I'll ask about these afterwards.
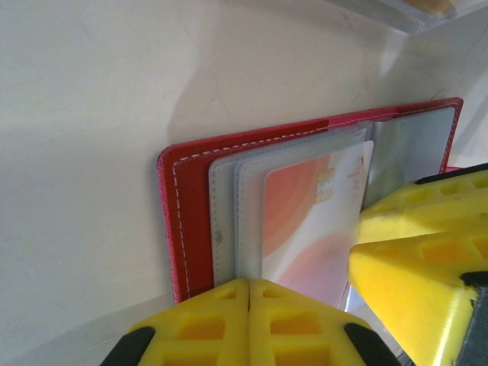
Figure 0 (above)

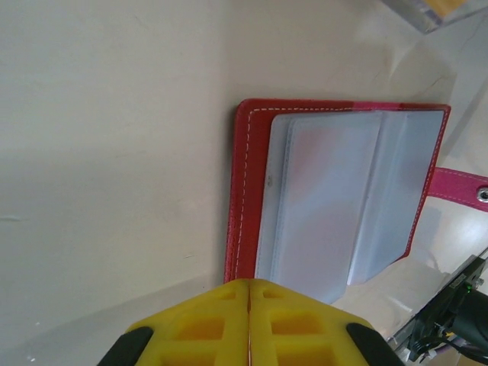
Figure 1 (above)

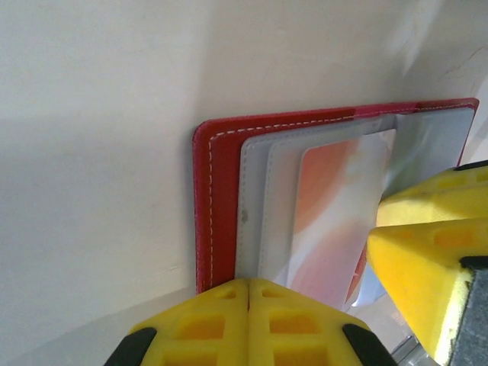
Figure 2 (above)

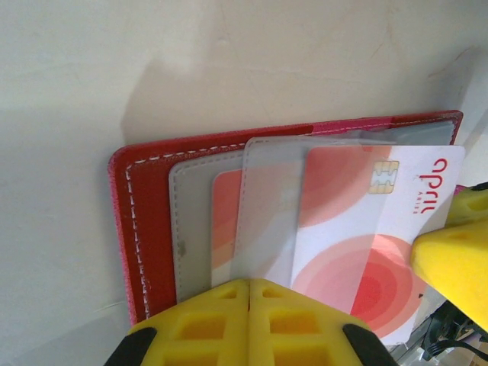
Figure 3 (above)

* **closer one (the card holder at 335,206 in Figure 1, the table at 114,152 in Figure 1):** The table
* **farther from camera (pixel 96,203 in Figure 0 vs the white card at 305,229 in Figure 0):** The white card at 305,229 in Figure 0
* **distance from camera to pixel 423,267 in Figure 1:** 10.6 inches
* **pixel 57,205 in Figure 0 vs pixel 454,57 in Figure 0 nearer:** Pixel 57,205 in Figure 0
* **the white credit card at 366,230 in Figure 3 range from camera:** 4.1 inches
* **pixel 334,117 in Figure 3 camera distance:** 3.9 inches
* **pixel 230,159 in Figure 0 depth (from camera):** 3.0 inches
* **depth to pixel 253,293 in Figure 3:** 3.1 inches
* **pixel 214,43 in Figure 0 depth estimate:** 2.7 inches
